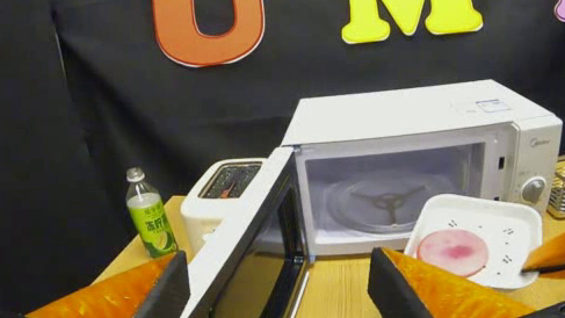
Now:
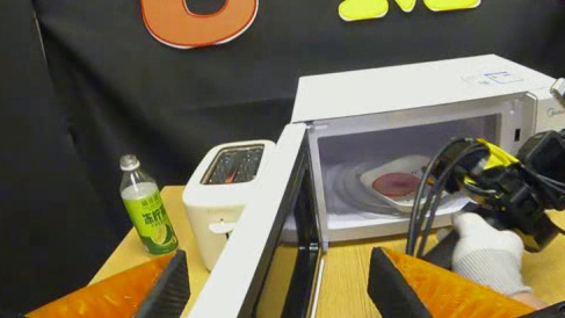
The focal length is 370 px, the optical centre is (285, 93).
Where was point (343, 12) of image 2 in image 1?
[346, 35]
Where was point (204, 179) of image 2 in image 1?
[203, 192]
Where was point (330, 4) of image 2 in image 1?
[333, 26]
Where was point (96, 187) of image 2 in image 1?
[110, 194]
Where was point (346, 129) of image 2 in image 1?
[333, 153]
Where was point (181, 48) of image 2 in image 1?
[191, 66]
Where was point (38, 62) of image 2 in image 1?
[57, 75]
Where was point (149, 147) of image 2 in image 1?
[160, 159]
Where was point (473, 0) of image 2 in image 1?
[476, 23]
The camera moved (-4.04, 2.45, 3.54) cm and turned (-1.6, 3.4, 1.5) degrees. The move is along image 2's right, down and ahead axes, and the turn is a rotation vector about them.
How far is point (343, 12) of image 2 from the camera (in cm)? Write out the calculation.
In image 1: (346, 35)
Lens distortion: too large to triangulate
Depth by eye ~ 77.3 cm
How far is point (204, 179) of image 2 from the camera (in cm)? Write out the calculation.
In image 1: (203, 192)
Lens distortion: too large to triangulate
Depth by eye ~ 48.9 cm
